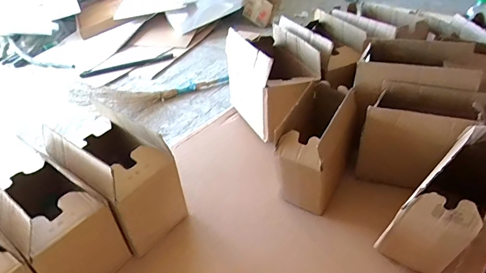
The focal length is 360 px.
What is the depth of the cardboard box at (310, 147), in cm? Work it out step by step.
Endpoints: (327, 82), (295, 205)
Actual span ≈ 25.8 cm
Span in pixels = √((327 − 295)² + (205 − 82)²) = 127 px
Depth = focal length × actual span ÷ span in pixels = 360 × 25.8 ÷ 127 = 73.1 cm
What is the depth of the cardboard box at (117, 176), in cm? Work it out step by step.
Endpoints: (44, 125), (149, 249)
Actual span ≈ 31.8 cm
Span in pixels = √((149 − 44)² + (249 − 125)²) = 162 px
Depth = focal length × actual span ÷ span in pixels = 360 × 31.8 ÷ 162 = 70.7 cm
